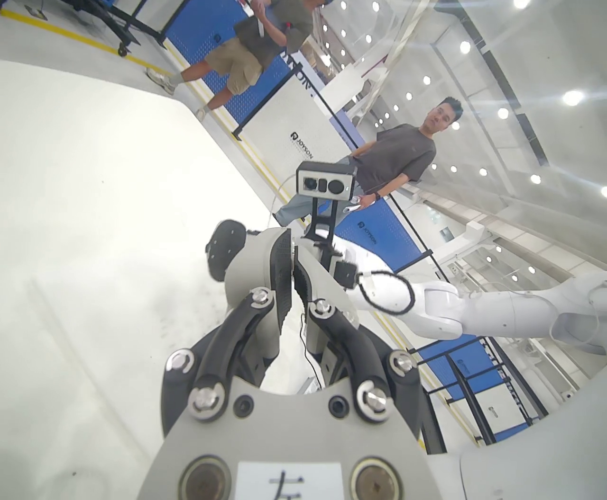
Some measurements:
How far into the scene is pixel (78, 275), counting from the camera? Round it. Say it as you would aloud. Twenty centimetres
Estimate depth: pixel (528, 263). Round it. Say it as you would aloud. Four hundred sixteen centimetres
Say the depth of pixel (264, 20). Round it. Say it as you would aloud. One hundred fifty-eight centimetres
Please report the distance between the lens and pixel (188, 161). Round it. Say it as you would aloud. Forty-six centimetres
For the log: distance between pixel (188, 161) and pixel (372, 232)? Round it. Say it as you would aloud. Three hundred seventeen centimetres
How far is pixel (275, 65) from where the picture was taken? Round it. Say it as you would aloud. Two hundred fifty-nine centimetres
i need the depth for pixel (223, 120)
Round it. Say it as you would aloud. Two hundred ninety-five centimetres
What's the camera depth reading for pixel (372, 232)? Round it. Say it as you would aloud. Three hundred thirty-two centimetres
